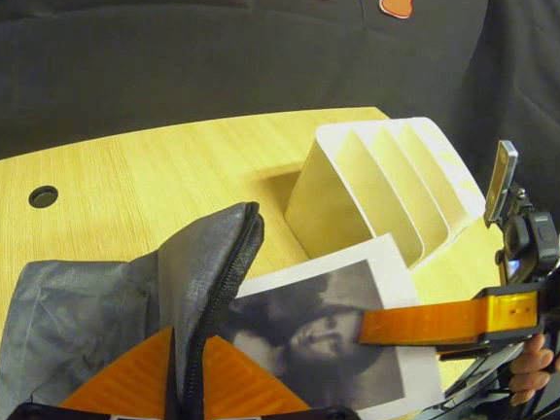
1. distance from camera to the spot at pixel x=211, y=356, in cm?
11.2 cm
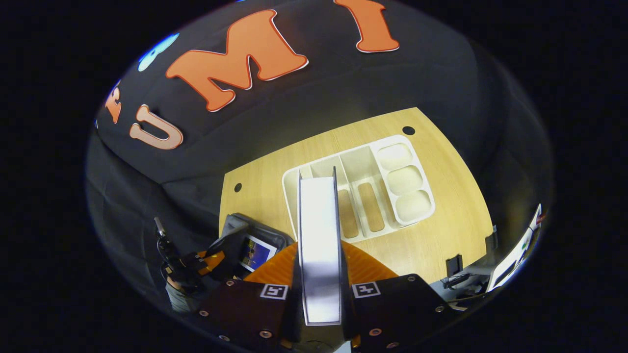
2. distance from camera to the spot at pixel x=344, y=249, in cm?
12.1 cm
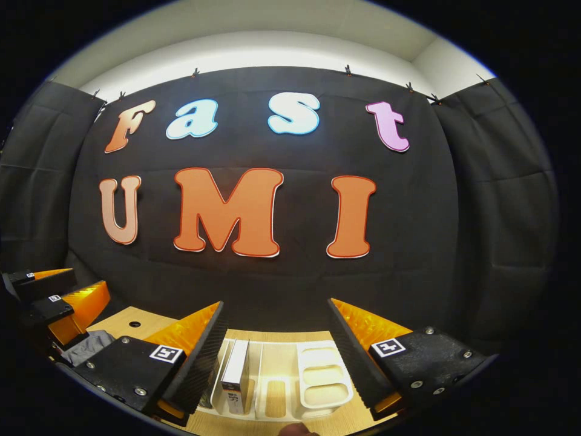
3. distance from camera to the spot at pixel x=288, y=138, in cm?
59.8 cm
